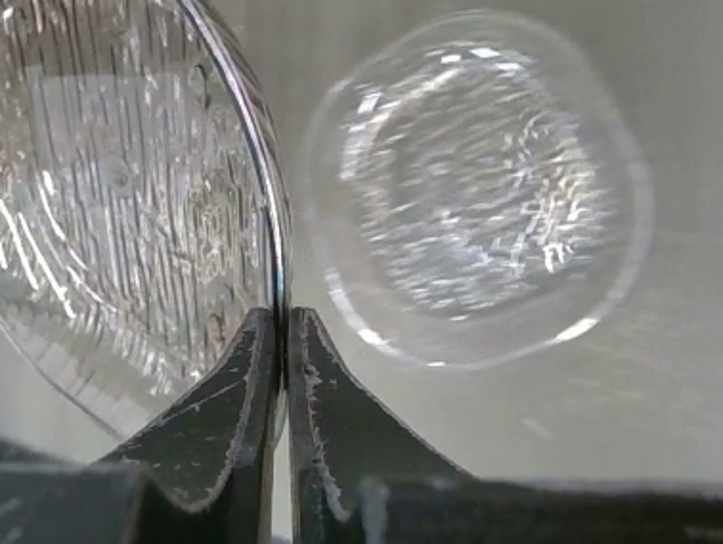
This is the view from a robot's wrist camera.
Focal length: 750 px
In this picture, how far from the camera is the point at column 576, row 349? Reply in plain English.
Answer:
It's 327mm away.
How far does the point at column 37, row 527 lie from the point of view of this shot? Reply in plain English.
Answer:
The point at column 37, row 527 sits about 32mm away.
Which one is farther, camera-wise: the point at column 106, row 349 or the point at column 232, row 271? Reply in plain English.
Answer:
The more distant is the point at column 106, row 349.
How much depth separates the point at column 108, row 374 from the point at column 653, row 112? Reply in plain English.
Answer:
About 107mm further away.
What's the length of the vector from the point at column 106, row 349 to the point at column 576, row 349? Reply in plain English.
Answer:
I'd say 207mm.
